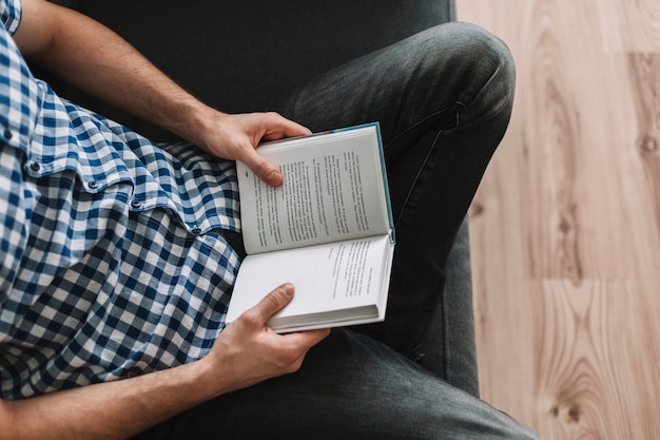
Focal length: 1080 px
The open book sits 1.4 metres from the camera.
